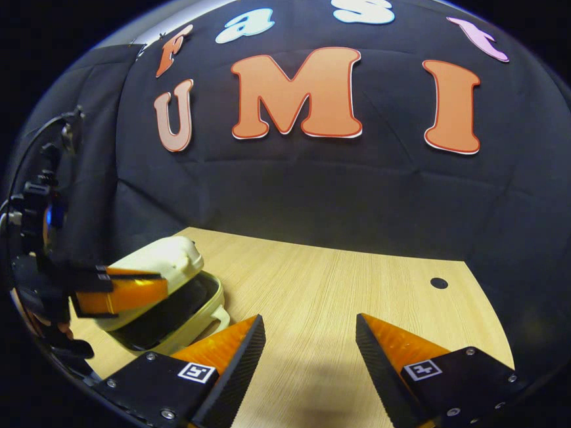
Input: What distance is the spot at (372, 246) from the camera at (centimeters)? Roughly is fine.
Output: 59
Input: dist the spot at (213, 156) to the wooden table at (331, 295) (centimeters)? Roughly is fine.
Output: 59
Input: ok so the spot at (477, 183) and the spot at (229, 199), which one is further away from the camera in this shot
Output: spot at (229, 199)
